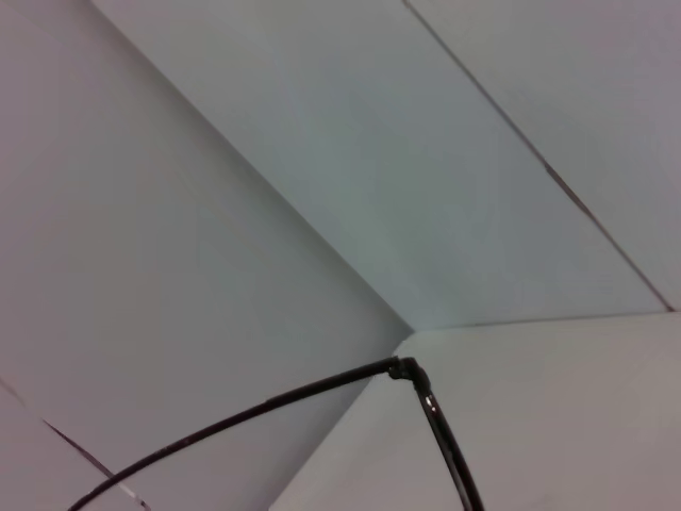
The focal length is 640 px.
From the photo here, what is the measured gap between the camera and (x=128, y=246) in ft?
2.363

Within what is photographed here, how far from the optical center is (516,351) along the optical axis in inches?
25.98

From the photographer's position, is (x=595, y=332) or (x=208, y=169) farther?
(x=208, y=169)

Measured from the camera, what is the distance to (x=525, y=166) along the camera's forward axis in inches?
19.12

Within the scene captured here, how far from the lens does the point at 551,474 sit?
0.488m

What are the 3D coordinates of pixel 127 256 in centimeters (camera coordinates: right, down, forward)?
(-24.5, -0.2, 72.0)

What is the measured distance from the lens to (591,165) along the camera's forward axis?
1.457ft

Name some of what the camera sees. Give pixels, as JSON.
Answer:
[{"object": "temple", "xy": [319, 389]}]

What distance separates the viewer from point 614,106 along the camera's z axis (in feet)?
1.288

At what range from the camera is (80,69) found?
2.258ft

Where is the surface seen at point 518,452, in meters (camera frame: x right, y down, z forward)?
(0.141, 0.161, 0.535)

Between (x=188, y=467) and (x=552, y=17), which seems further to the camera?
(x=188, y=467)

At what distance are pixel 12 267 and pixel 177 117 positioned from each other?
240 mm

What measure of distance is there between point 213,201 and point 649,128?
51.2 cm

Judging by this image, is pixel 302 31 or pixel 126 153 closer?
pixel 302 31

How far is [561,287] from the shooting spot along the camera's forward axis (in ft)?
1.940

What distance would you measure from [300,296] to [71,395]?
28.3cm

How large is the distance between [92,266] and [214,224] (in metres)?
0.145
